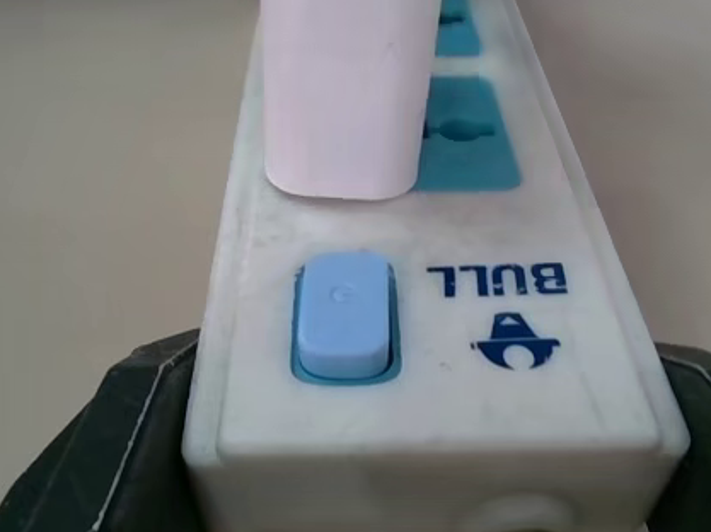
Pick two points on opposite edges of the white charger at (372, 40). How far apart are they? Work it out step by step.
Physical size ≈ 2.2 cm
Edge pixels: (263, 40), (435, 40)
Size in pixels = 435 − 263 = 172 px
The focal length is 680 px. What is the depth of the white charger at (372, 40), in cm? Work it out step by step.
Distance from the camera = focal length × physical size / size in pixels = 680 × 2.2 / 172 = 8.7 cm
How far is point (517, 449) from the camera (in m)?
0.070
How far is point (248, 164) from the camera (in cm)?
10.2
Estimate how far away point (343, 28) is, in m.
0.080
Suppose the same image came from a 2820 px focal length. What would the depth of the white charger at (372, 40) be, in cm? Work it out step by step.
Distance from the camera = focal length × physical size / size in pixels = 2820 × 2.2 / 172 = 36.1 cm
